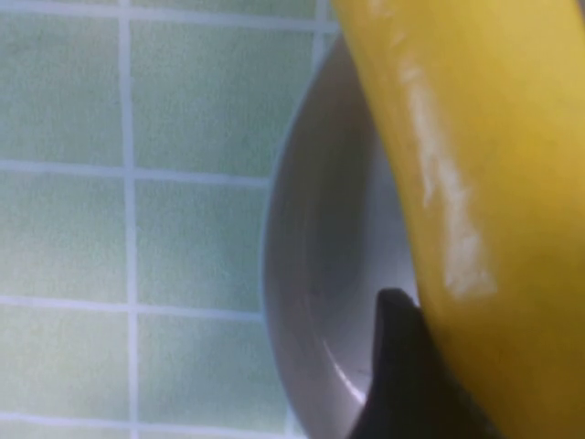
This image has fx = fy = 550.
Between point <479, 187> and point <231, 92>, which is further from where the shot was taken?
point <231, 92>
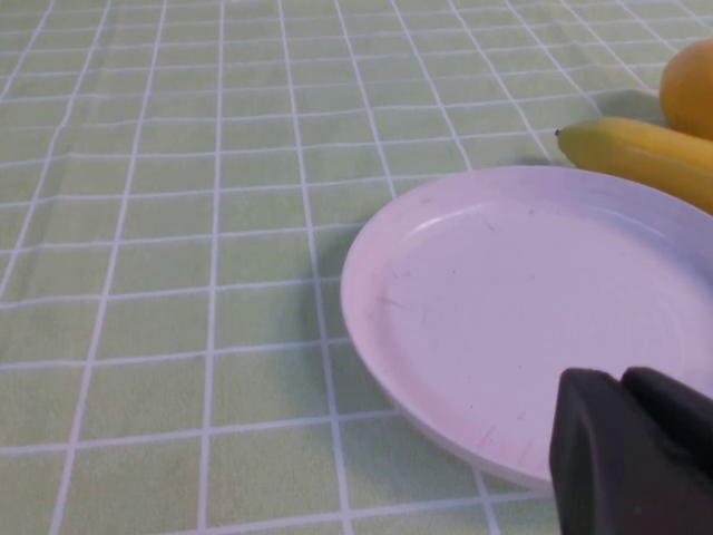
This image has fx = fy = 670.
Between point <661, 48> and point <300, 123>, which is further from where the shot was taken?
point <661, 48>
